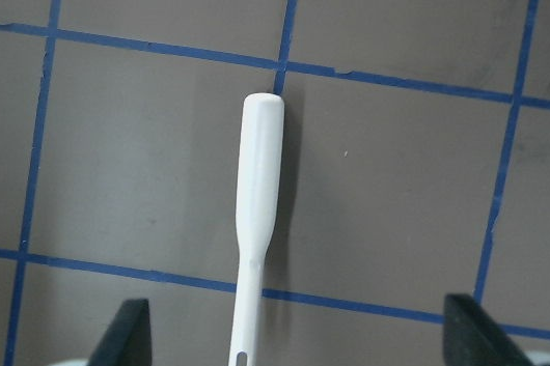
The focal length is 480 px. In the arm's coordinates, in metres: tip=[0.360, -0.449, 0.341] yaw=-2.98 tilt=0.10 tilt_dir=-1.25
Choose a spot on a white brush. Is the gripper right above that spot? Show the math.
White brush: at (259, 159)
Going straight down, the gripper lands at: (277, 194)
Error right in the image ~ -0.017 m
Error up in the image ~ 0.034 m
Image right, in the arm's axes = (cos(yaw), sin(yaw)) = (cos(-2.98), sin(-2.98)) = (-0.987, -0.161)
Image up, in the arm's axes = (-sin(yaw), cos(yaw)) = (0.161, -0.987)
Move = error right * image right + error up * image up = -0.017 * (-0.987, -0.161) + 0.034 * (0.161, -0.987) = (0.022, -0.031) m
New position = tip + move = (0.360, -0.449) + (0.022, -0.031) = (0.382, -0.480) m
Distance to move = sqrt(0.022**2 + (-0.031)**2) = 0.038 m
Lined up (within 0.02 m)? 0.038 >= 0.02, so no
